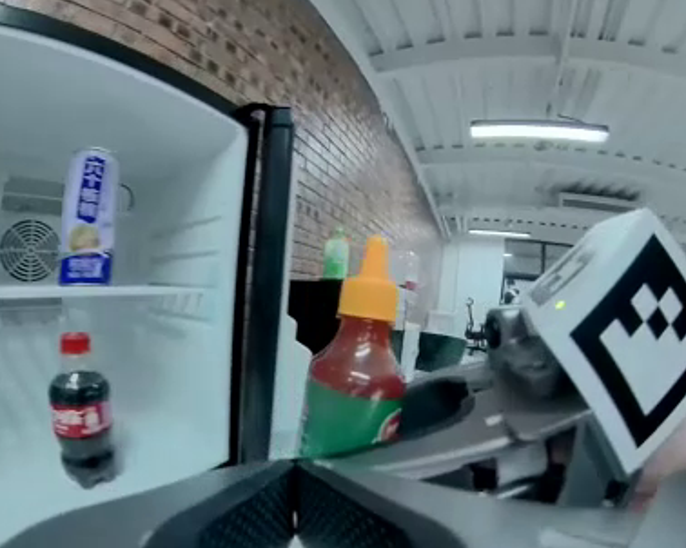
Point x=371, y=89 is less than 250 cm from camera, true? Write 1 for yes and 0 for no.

1

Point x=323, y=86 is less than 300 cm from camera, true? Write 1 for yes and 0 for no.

1

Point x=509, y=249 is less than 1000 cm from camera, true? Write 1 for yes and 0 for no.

1

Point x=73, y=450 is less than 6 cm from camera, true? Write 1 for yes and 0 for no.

0

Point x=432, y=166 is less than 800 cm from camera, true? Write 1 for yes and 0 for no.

1

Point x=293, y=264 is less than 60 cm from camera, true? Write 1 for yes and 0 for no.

0

